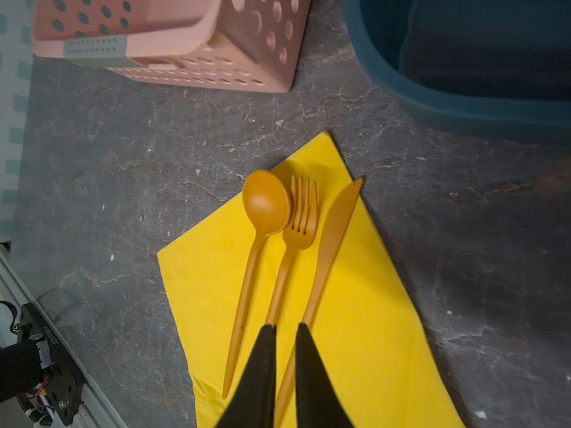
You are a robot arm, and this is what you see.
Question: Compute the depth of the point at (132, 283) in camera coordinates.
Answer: I'd say 0.268 m.

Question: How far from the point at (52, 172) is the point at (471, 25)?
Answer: Approximately 0.525 m.

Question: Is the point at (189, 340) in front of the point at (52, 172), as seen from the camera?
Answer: yes

